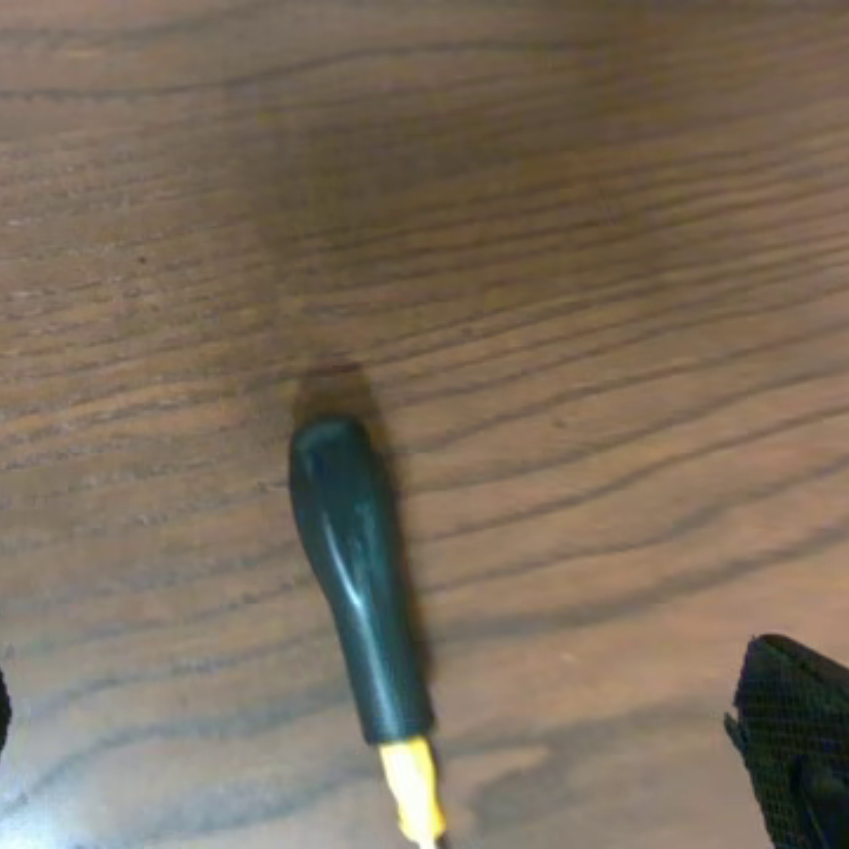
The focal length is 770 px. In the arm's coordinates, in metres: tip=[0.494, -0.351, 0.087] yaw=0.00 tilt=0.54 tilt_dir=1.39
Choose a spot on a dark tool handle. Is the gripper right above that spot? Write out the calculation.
Dark tool handle: at (340, 482)
Spot straight below the gripper: (325, 608)
Gap right in the picture: about 0.002 m
Gap up in the picture: about 0.029 m
Picture right, in the arm's axes = (cos(yaw), sin(yaw)) = (cos(0.00), sin(0.00)) = (1.000, 0.000)
Picture up, in the arm's axes = (-sin(yaw), cos(yaw)) = (0.000, 1.000)
Move = gap right * picture right + gap up * picture up = 0.002 * (1.000, 0.000) + 0.029 * (0.000, 1.000) = (0.002, 0.029) m
Target = tip + move = (0.494, -0.351) + (0.002, 0.029) = (0.496, -0.322) m
Length of the move = sqrt(0.002^2 + 0.029^2) = 0.029 m
Lined up (within 0.02 m)? 0.029 >= 0.02, so no
